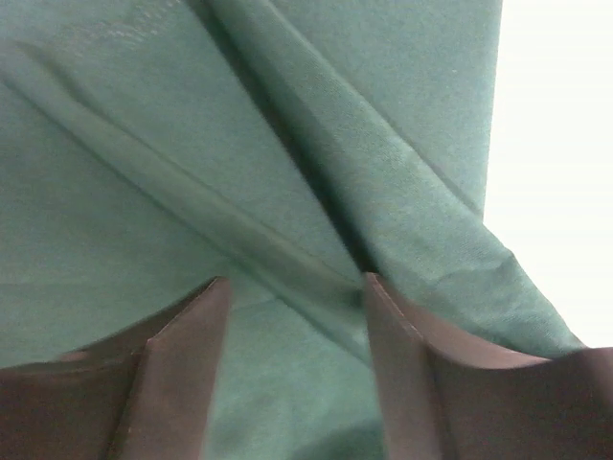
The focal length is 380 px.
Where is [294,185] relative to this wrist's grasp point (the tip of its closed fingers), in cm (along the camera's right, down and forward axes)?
(-0.2, -4.2, 3.5)

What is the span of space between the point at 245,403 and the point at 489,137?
210 millimetres

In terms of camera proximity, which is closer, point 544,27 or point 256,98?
point 256,98

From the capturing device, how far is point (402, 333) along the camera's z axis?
0.281 ft

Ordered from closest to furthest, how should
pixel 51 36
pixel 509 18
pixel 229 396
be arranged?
pixel 51 36 → pixel 229 396 → pixel 509 18

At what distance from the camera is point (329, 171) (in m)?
0.180

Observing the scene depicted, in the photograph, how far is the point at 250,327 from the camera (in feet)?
0.646

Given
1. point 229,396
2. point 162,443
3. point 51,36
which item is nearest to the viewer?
point 162,443

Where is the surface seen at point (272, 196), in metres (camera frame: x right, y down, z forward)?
(-0.017, -0.017, 0.181)

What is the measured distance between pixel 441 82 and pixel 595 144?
14.8cm

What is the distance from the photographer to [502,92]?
0.229 m

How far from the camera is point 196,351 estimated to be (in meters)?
0.096

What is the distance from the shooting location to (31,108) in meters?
0.153

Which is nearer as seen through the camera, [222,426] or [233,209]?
[233,209]

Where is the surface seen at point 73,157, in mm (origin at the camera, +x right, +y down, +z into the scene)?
(-100, -32, 160)

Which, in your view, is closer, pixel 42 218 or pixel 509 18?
pixel 42 218

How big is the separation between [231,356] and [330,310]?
0.184ft

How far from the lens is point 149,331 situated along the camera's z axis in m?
0.090

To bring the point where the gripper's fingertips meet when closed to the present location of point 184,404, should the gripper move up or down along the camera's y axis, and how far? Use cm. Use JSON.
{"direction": "down", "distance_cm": 2.0}

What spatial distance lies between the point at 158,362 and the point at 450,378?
2.11 inches

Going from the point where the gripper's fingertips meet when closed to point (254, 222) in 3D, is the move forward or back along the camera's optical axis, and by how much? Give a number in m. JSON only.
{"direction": "forward", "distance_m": 0.028}

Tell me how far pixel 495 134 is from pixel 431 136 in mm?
52

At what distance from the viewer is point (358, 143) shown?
17.5 cm

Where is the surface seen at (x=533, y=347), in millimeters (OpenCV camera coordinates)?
(112, 57, 188)

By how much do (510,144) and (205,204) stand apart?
193mm

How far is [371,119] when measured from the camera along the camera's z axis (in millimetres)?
176

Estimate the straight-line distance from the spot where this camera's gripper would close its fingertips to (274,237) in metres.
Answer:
0.038
